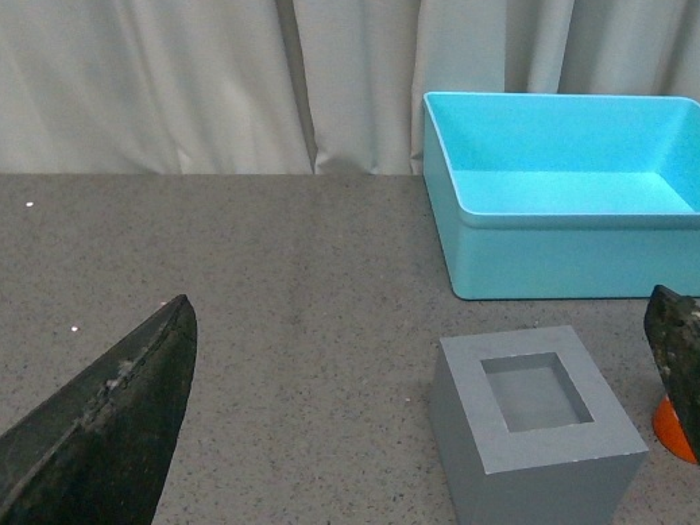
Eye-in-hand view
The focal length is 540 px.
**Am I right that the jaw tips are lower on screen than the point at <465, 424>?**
No.

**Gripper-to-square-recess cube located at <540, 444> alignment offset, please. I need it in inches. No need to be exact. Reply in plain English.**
3 inches to the right and 7 inches down, then it's aligned.

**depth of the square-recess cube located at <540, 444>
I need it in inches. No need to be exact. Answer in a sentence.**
The camera is 11 inches from the square-recess cube located at <540, 444>.

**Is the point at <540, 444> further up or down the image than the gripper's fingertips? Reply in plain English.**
In the image, the point at <540, 444> appears further down.

